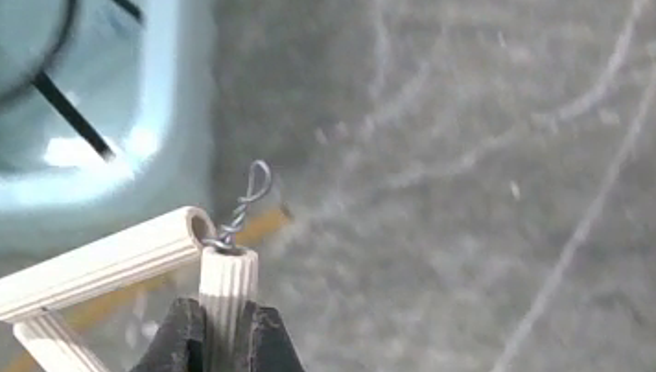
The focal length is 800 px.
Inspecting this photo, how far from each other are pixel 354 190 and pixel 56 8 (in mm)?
190

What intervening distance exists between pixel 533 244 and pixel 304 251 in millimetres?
102

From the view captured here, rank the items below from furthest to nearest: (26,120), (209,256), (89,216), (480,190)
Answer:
(26,120), (480,190), (89,216), (209,256)

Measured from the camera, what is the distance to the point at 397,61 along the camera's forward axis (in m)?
0.396

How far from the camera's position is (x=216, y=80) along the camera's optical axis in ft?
1.320

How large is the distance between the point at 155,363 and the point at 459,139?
28.9 cm

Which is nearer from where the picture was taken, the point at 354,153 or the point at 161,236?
the point at 161,236

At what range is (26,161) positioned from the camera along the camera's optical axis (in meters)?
0.397

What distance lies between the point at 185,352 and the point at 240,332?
0.013m

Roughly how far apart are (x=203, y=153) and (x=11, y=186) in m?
0.133

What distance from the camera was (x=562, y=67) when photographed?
38.6 centimetres

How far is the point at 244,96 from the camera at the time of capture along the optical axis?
1.307 feet

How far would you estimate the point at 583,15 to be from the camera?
393 mm

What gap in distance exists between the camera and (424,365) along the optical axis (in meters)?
0.348

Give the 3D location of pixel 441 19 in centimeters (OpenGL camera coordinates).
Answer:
(5.4, 8.1, -40.0)

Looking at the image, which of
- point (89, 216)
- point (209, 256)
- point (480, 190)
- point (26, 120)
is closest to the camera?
point (209, 256)

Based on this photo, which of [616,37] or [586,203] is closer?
[586,203]

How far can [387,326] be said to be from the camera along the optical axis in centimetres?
35.5

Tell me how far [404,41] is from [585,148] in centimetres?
9.9

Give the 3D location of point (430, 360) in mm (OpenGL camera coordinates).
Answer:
(44, -76, -349)

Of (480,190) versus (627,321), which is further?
(480,190)

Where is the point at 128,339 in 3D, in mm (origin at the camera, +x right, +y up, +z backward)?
(-94, -72, -365)

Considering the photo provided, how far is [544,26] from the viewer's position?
1.291ft
